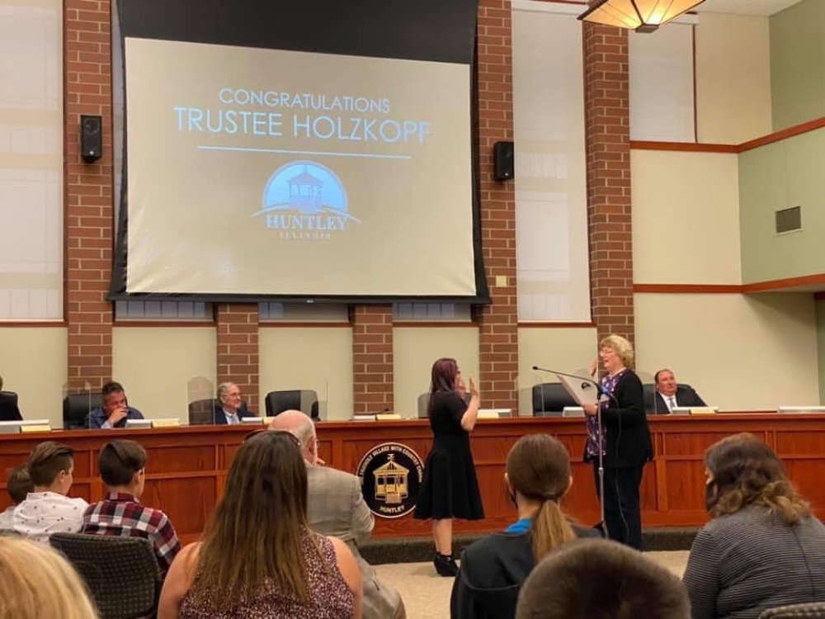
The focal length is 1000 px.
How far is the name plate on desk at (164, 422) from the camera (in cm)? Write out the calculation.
Endpoints: (151, 423), (180, 422)
Real size ≈ 19.7 cm
Size in pixels = √((180 − 151)² + (423 − 422)²) = 29 px
Depth = focal length × real size ÷ size in pixels = 1000 × 19.7 ÷ 29 = 679.3 cm
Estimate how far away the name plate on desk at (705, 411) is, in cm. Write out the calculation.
Endpoints: (689, 410), (717, 410)
Real size ≈ 21.6 cm
Size in pixels = 717 − 689 = 28 px
Depth = focal length × real size ÷ size in pixels = 1000 × 21.6 ÷ 28 = 771.4 cm
